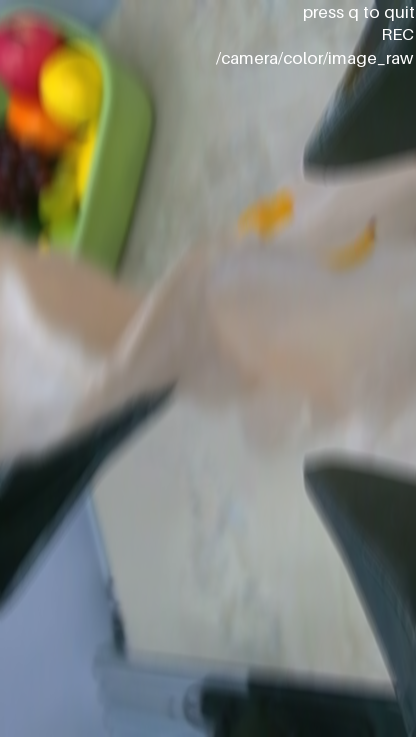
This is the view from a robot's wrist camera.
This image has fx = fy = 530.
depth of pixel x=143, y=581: 64.2 cm.
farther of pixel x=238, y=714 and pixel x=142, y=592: Pixel x=142, y=592.
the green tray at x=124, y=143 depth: 49.9 cm.
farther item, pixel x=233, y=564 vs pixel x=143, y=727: Pixel x=143, y=727.
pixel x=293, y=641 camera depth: 49.9 cm.
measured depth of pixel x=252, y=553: 51.9 cm.
